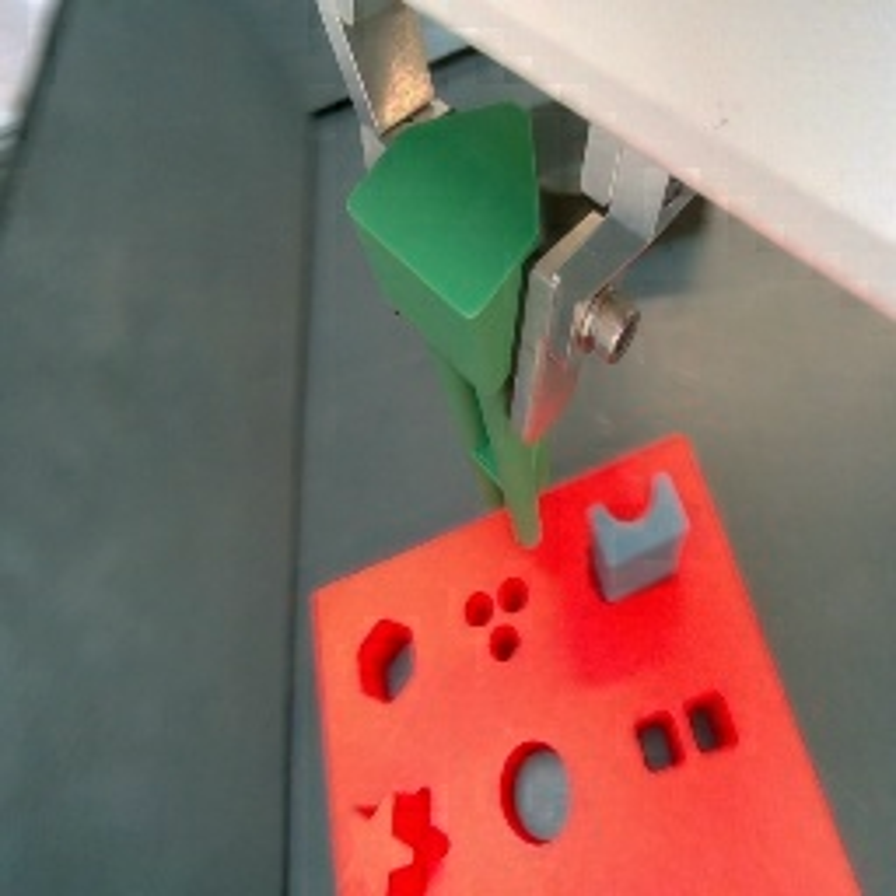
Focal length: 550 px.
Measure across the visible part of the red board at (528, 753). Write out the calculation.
Physical size ~ 23.0 cm
Edges: (333, 827), (772, 661)
Size in the image = sqrt((772 - 333)**2 + (827 - 661)**2) = 469 px
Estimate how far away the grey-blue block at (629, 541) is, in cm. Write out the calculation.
Physical size ~ 4.0 cm
Edges: (598, 556), (683, 516)
Size in the image = sqrt((683 - 598)**2 + (556 - 516)**2) = 94 px
Depth = focal length * physical size / size in the image = 550 * 4.0 / 94 = 23.4 cm
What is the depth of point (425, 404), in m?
0.42
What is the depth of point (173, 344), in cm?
39.9
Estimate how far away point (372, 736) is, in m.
0.30
